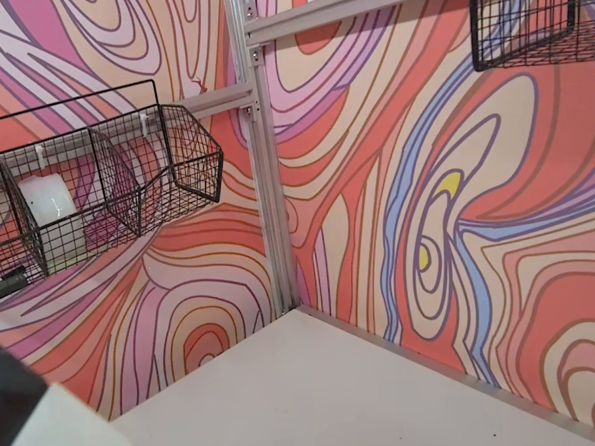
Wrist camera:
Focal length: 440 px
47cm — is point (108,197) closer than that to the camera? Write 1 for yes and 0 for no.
0
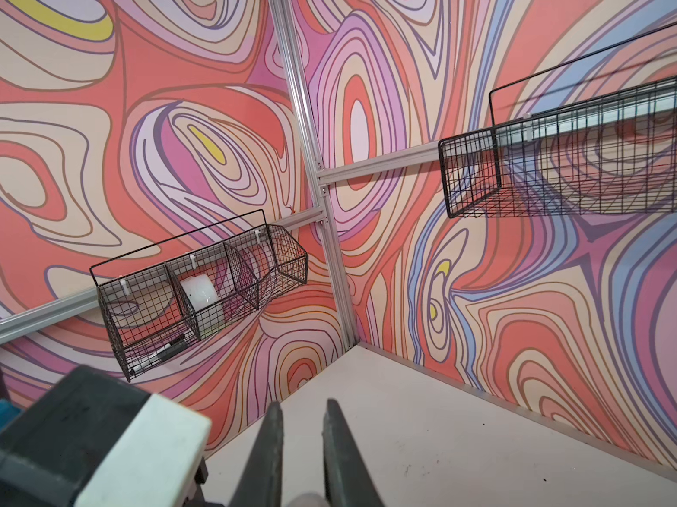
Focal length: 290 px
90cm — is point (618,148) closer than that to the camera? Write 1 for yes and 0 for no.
1
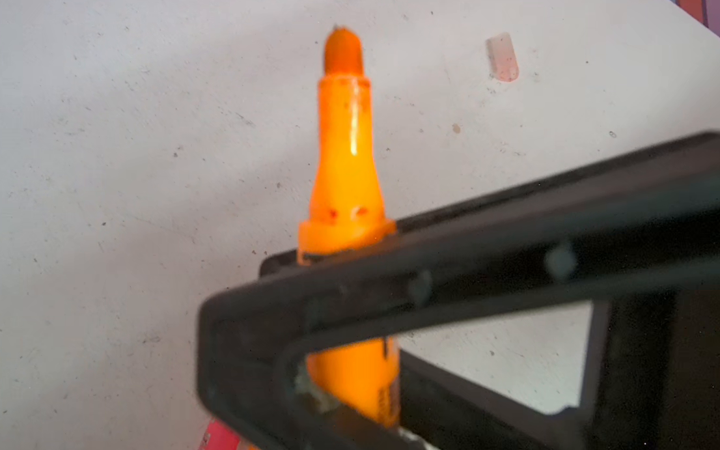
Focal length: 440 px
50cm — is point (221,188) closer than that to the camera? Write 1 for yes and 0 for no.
1
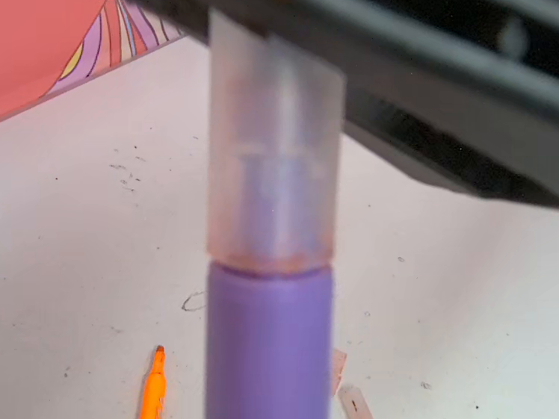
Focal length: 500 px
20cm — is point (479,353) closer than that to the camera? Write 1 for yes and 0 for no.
0
